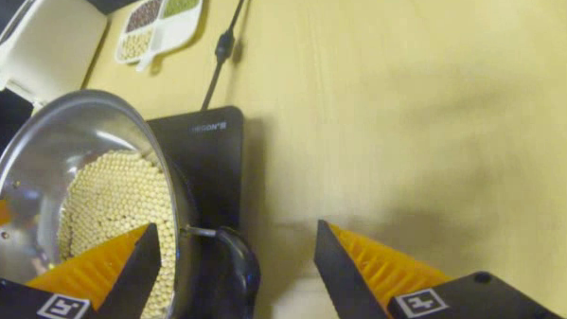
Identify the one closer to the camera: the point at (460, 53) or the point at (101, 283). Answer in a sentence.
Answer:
Measured from the camera, the closer of the point at (460, 53) and the point at (101, 283) is the point at (101, 283).
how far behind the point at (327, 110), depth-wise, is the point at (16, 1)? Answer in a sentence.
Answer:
Along the viewing axis, the point at (16, 1) lies beyond the point at (327, 110) by 3.2 inches.
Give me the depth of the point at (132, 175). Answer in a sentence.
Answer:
In this image, the depth of the point at (132, 175) is roughly 10.0 inches.
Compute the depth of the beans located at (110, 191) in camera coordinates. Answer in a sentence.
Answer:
Looking through the camera, the beans located at (110, 191) are about 10.3 inches away.
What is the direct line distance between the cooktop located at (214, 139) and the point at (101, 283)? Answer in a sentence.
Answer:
Between the cooktop located at (214, 139) and the point at (101, 283), the distance is 7.2 inches.
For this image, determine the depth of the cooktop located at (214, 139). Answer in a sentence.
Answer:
The cooktop located at (214, 139) lies at roughly 10.1 inches from the camera.
